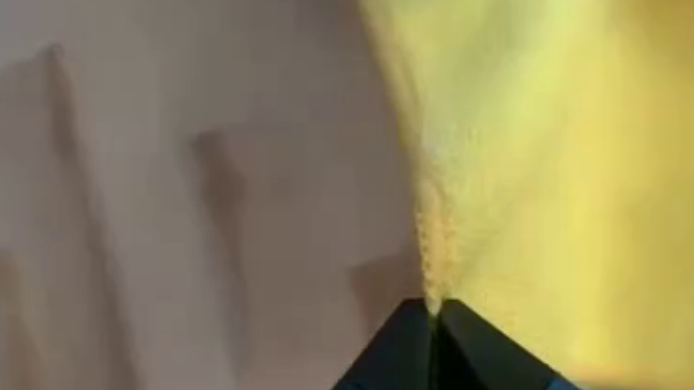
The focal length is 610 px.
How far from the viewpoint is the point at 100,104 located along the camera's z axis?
0.237 meters

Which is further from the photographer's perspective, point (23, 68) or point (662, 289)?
point (23, 68)

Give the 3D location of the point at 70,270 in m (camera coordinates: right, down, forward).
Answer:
(-0.104, 0.029, 0.235)

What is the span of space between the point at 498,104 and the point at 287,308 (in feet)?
0.323

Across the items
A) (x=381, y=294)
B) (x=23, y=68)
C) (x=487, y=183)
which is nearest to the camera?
(x=487, y=183)

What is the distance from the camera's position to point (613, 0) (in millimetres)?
176

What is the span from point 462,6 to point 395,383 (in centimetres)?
12.8

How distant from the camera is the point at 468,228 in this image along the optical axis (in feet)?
0.533

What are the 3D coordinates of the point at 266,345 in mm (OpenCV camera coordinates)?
(-27, 52, 211)

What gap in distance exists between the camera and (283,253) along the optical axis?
0.212 m

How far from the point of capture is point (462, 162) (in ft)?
0.534

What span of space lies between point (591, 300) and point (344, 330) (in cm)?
7.9

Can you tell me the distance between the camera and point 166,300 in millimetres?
223

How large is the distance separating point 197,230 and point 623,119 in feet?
0.479

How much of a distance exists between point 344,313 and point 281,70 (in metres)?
0.087

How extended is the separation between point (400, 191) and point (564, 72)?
0.063 m

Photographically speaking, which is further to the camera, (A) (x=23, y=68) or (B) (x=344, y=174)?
(A) (x=23, y=68)

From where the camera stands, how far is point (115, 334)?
0.747ft

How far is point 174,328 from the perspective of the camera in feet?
0.726

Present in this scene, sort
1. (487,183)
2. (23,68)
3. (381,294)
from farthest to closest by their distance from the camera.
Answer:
1. (23,68)
2. (381,294)
3. (487,183)

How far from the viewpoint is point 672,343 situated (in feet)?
0.556

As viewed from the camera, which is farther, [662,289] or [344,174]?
[344,174]

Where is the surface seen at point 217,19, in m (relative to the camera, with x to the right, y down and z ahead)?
(-0.046, -0.063, 0.226)
